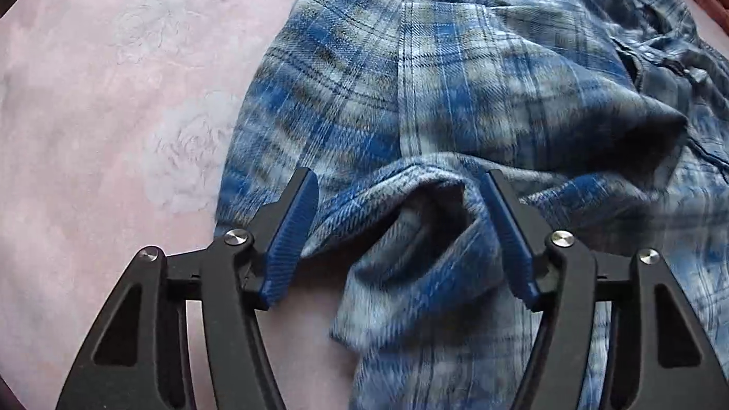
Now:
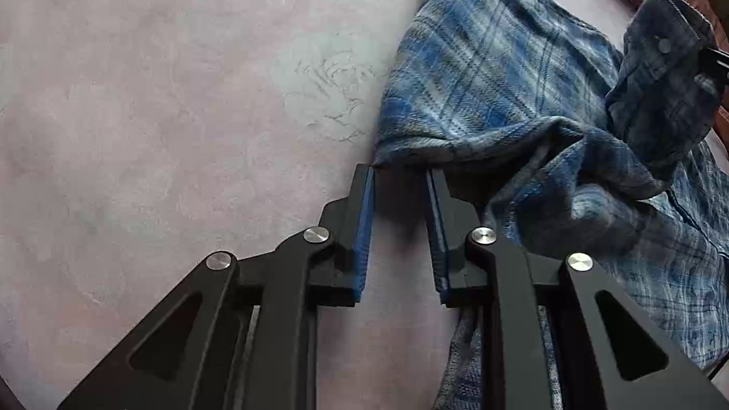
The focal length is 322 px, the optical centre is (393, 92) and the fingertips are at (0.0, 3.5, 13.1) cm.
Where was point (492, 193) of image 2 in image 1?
[356, 258]
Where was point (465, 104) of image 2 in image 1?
[333, 142]
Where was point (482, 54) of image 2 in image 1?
[355, 71]
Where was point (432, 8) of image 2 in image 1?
[284, 33]
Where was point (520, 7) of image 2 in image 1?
out of view
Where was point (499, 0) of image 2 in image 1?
out of view
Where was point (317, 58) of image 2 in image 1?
[174, 132]
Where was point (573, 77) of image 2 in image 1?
[507, 49]
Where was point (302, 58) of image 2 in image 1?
[162, 136]
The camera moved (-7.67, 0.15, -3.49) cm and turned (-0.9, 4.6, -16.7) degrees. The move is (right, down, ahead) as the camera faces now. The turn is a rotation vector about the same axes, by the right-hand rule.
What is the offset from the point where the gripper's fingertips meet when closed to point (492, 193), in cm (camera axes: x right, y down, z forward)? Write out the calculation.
Match in image 1: (356, 258)
Lens distortion: large, but it has little effect on this depth
With the camera's turn undone = (356, 258) rotated by (0.9, -4.6, 16.7) degrees = (284, 233)
Parallax in x = 284 - 492 = -208 px
Pixels from centre = 284 - 393 = -109 px
Depth = (focal length * move right - pixels from centre * move ahead) / parallax = (322 * (-7.67) - (-109) * (-3.49)) / (-208) = (-2469.74 - 380.41) / (-208) = -2850.15 / (-208) = 13.7 cm
Right of the camera ≈ 4.5 cm
Down from the camera ≈ 4.7 cm
From the fingertips = (right, down, depth) - fingertips = (4.5, 4.7, 13.7) - (0.0, 3.5, 13.1) = (4.5, 1.2, 0.6) cm
If I closed now, would that point be between the fingertips? maybe
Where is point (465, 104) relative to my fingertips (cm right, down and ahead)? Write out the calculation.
Match in image 1: (333, 142)
Lens distortion: small
With the camera's turn undone = (333, 142) rotated by (0.9, -4.6, 16.7) degrees = (295, 114)
Parallax in x = 295 - 465 = -170 px
Pixels from centre = 295 - 393 = -98 px
Depth = (focal length * move right - pixels from centre * move ahead) / parallax = (322 * (-7.67) - (-98) * (-3.49)) / (-170) = (-2469.74 - 342.02) / (-170) = -2811.76 / (-170) = 16.5 cm
Right of the camera = (x - centre x) * depth / focal length = (465 - 393) * 16.5 / 322 = 3.7 cm
Down from the camera = (y - centre y) * depth / focal length = (104 - 92) * 16.5 / 322 = 0.6 cm
From the fingertips = (right, down, depth) - fingertips = (3.7, 0.6, 16.5) - (0.0, 3.5, 13.1) = (3.7, -2.9, 3.4) cm
If I closed now, would that point be between the fingertips? no
